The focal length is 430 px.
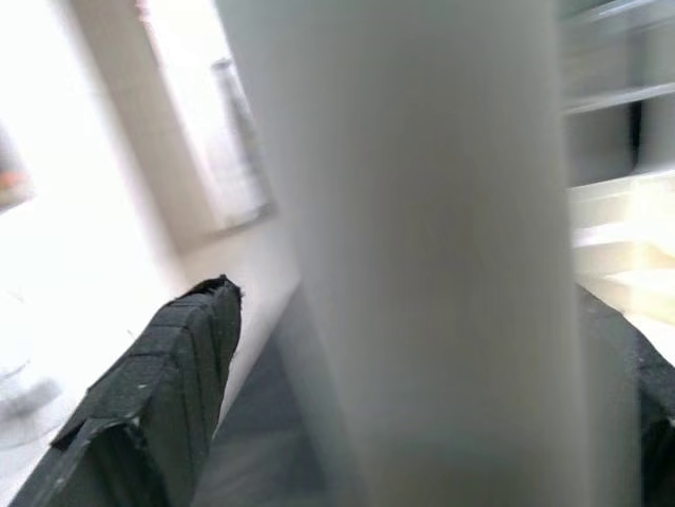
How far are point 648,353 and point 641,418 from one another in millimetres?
10

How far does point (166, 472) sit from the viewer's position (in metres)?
0.06

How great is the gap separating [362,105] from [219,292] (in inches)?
2.56

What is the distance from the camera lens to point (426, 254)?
0.04 metres

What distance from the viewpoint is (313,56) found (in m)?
0.03

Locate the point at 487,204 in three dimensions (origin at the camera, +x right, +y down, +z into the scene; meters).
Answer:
(0.013, -0.004, 0.038)

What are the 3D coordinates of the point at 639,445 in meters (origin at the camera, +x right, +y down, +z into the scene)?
(0.042, 0.027, 0.060)

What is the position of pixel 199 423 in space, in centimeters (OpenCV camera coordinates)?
(-2.4, 3.0, 7.4)

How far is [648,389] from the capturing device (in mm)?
57

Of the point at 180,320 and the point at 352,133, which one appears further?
the point at 180,320

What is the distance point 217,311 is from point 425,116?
0.06 meters

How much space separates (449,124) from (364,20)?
1.1cm

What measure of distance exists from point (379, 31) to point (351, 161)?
0.034ft

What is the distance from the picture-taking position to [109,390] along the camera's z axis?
2.45 inches

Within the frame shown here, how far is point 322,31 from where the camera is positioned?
3.3 cm

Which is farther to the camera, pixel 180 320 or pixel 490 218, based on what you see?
pixel 180 320

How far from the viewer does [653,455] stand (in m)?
0.06

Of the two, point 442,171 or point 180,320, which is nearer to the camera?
point 442,171

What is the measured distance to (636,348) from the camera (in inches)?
2.43

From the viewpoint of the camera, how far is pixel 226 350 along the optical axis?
87mm
